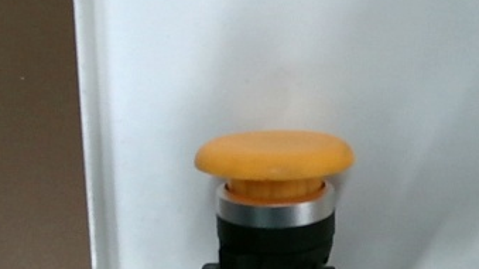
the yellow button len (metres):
0.040
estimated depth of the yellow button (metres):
0.138
